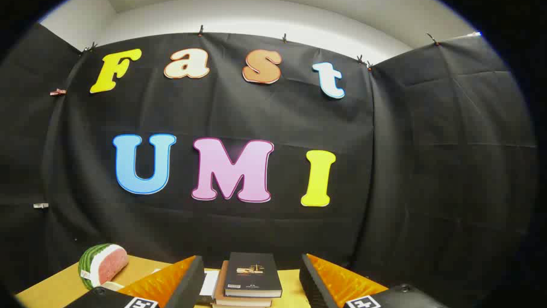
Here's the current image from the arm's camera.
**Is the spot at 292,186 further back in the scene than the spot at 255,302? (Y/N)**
Y

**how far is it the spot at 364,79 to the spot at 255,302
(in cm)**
151.5 cm

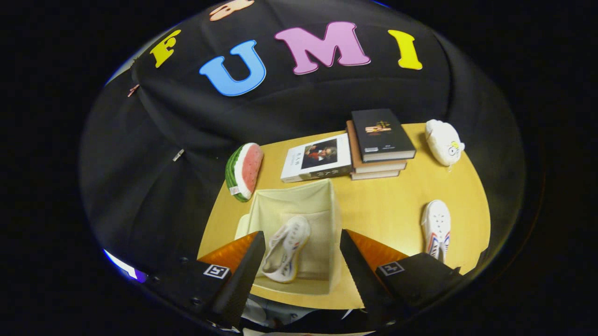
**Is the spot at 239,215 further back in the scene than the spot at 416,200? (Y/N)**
Y

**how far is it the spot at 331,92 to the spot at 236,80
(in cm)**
46.4 cm

